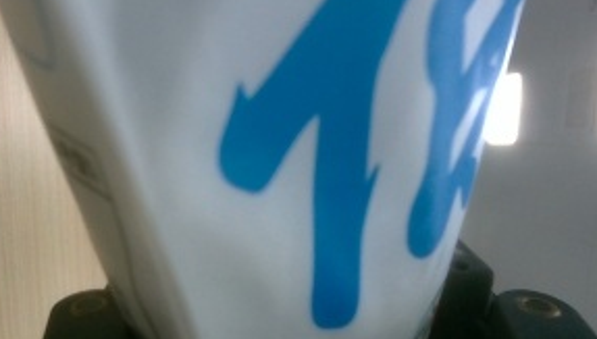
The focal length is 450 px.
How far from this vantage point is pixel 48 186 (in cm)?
22.0

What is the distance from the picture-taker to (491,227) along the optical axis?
1.42 metres

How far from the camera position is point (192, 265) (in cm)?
5.4

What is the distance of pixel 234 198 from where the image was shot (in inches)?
2.06

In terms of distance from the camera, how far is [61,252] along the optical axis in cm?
23.2

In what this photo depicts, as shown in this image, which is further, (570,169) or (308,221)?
(570,169)

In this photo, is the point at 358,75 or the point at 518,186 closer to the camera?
the point at 358,75

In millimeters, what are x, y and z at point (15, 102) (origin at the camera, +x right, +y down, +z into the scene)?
(-129, -31, 193)

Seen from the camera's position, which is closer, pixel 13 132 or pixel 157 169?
pixel 157 169

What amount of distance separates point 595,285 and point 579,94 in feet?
1.82

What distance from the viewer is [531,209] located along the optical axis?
1407 mm

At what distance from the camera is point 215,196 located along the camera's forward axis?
52 mm

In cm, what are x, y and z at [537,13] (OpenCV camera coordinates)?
(65.4, -42.9, 136.4)

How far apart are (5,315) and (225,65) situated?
0.20 metres

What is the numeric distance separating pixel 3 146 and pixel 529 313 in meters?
0.20

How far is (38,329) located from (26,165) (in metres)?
0.08

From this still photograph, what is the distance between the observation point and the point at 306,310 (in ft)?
0.20
